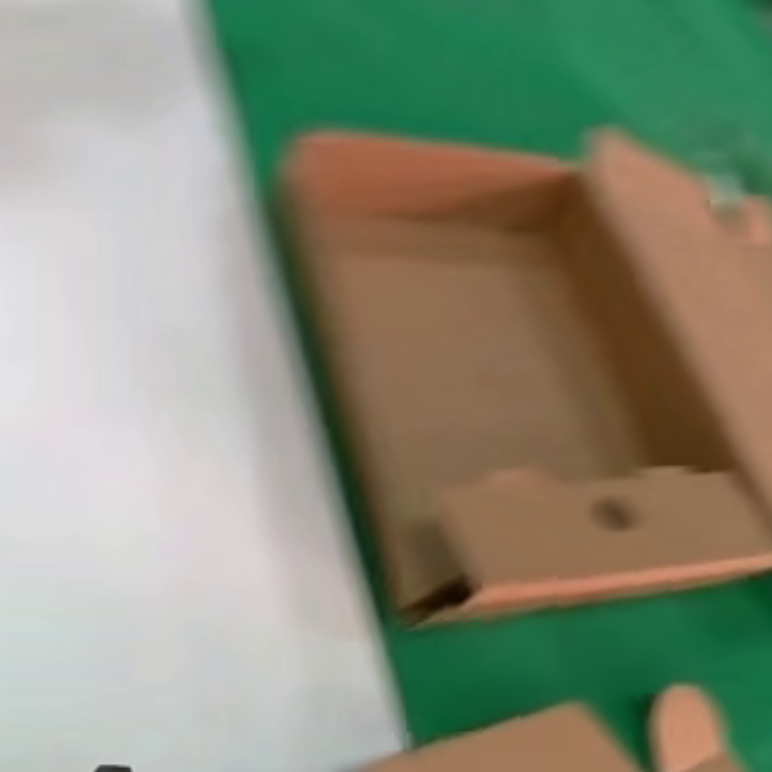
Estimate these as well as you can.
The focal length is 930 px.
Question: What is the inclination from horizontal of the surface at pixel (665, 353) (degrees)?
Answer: About 84 deg.

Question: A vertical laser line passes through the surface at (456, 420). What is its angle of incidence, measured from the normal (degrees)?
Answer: About 2 deg.

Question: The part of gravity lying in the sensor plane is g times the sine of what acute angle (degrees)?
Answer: About 43 deg.

